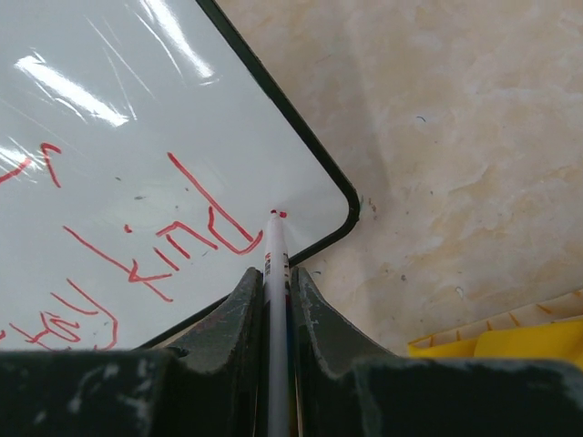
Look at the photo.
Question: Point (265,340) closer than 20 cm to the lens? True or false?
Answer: True.

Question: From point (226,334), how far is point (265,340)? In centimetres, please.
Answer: 2.4

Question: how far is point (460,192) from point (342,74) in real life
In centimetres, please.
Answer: 12.3

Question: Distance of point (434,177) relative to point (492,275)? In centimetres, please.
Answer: 6.3

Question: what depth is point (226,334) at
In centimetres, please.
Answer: 8.5

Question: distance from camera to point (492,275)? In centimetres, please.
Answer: 20.2

